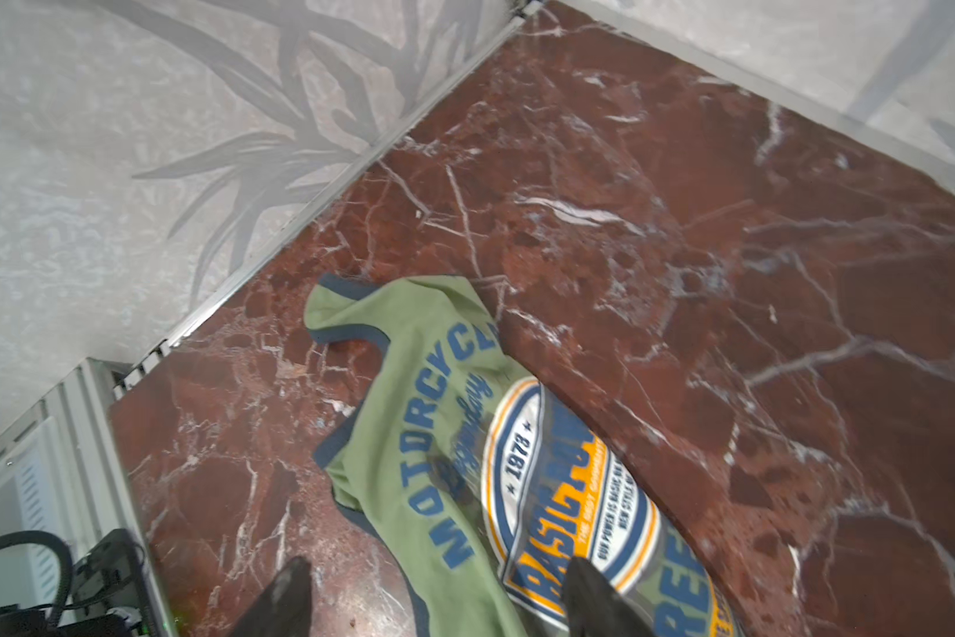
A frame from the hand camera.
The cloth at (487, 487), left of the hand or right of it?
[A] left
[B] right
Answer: B
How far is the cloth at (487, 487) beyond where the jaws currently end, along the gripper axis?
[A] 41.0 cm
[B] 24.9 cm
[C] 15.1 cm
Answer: C
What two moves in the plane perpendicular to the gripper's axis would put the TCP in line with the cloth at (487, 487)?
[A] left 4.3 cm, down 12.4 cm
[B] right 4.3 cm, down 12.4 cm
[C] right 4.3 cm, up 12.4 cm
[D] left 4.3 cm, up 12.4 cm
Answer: B
